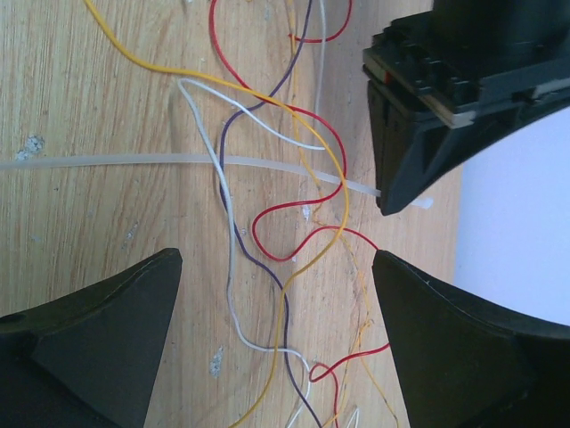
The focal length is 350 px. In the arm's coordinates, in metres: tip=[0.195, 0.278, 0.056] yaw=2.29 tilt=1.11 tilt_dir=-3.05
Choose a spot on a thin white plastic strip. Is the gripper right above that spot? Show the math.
Thin white plastic strip: pixel (155, 158)
Spot straight below the gripper: (200, 246)
Error right in the image ≈ -0.026 m
Error up in the image ≈ 0.044 m
Image right, in the arm's axes = (cos(yaw), sin(yaw)) = (cos(2.29), sin(2.29)) = (-0.659, 0.752)
Image up, in the arm's axes = (-sin(yaw), cos(yaw)) = (-0.752, -0.659)
Move = error right · image right + error up · image up = -0.026 · (-0.659, 0.752) + 0.044 · (-0.752, -0.659) = (-0.016, -0.049) m
New position = tip + move = (0.195, 0.278) + (-0.016, -0.049) = (0.179, 0.229) m
Length of the move = √((-0.016)² + (-0.049)²) = 0.052 m
Lined up (within 0.02 m)? 0.052 ≥ 0.02, so no
